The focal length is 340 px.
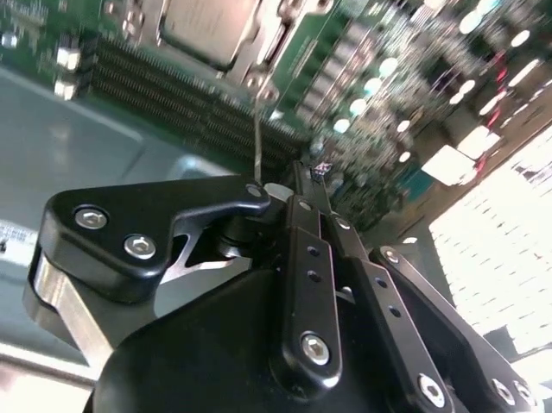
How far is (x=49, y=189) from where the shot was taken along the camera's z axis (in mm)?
167

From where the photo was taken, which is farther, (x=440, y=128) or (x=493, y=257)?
(x=440, y=128)

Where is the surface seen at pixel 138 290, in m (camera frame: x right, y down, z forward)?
(-0.028, 0.017, 0.069)

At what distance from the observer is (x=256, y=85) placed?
0.191 meters

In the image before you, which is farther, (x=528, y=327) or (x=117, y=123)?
(x=117, y=123)

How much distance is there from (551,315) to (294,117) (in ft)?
0.510

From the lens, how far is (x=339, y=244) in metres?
0.112

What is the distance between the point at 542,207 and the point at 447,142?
0.182 feet

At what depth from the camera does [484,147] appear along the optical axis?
7.06 inches

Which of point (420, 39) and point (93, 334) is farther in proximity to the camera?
point (420, 39)

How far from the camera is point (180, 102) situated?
0.208 metres

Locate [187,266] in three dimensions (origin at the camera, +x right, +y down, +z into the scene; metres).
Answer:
(-0.026, 0.018, 0.101)

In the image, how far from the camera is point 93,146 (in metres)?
0.199

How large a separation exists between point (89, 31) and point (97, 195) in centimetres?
15.6

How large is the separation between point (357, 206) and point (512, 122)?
0.353 ft

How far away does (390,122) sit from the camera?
0.205m

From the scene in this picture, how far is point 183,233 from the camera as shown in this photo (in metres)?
0.092

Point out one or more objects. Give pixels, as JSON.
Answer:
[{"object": "thin silver wire locking lever", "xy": [257, 128]}]
